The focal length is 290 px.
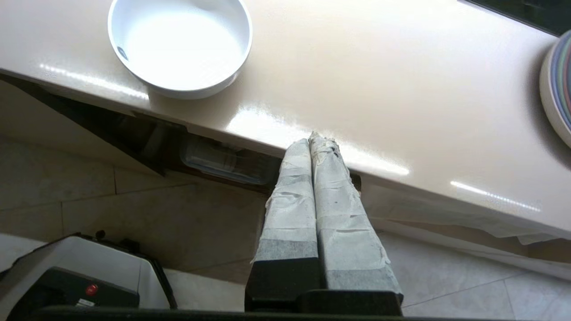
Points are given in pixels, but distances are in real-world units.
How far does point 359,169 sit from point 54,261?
3.144 feet

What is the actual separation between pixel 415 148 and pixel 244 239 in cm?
97.3

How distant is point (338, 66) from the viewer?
34.0cm

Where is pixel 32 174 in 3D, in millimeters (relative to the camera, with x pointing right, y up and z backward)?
(-962, -45, -1092)

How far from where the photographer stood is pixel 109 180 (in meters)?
1.14

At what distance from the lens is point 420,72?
0.36 meters

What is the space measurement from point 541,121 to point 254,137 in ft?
1.27

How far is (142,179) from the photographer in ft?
3.82

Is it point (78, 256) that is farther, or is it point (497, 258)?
point (497, 258)

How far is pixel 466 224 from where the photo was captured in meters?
0.88

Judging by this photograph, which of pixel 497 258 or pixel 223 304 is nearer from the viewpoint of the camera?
pixel 223 304

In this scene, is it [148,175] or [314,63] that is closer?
[314,63]

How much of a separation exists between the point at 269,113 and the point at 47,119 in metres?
0.41

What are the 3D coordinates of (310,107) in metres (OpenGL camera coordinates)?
(0.026, 0.062, -0.322)

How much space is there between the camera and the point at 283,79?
322 millimetres

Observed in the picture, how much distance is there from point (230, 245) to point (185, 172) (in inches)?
13.63

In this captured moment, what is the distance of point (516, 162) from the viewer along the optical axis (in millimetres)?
366

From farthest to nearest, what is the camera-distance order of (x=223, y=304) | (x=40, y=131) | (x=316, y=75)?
(x=223, y=304) → (x=40, y=131) → (x=316, y=75)

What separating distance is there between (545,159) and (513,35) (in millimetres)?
180

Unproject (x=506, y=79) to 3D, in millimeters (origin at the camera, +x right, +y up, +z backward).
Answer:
(298, 114, -390)

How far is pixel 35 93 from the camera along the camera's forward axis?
13.69 inches

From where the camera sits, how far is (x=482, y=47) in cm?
39.3

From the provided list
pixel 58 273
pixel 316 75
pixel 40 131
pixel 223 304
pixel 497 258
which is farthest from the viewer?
pixel 497 258
